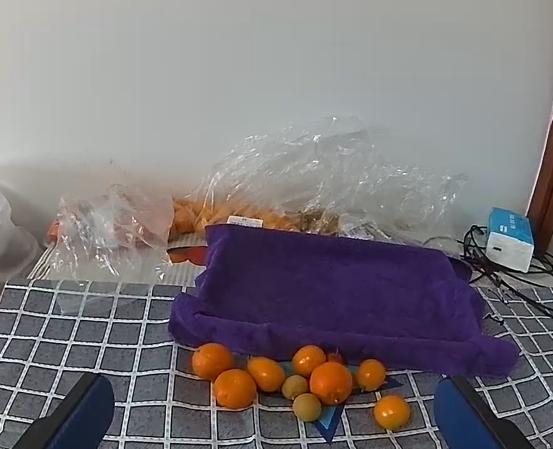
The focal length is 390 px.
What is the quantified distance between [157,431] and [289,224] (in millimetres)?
380

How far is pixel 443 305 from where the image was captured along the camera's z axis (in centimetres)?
48.0

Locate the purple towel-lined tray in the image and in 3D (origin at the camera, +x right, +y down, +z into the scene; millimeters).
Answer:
[331, 296], at (72, 92, 491)

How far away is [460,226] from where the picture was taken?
74.0cm

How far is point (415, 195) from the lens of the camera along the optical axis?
62.2cm

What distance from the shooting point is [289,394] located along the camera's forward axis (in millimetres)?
340

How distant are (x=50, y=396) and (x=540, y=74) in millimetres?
947

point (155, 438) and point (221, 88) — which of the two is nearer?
point (155, 438)

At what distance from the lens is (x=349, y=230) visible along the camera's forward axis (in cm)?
58.8

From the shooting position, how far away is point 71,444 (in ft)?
0.236

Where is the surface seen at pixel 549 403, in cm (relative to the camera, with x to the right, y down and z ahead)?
(31.2, 19.2, 32.2)

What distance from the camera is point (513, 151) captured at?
680 millimetres

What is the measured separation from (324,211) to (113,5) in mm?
495

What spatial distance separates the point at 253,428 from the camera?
1.008ft

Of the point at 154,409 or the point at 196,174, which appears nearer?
the point at 154,409

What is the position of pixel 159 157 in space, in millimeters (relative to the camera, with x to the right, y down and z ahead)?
(-203, -119, 646)

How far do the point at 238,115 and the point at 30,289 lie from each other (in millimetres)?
418
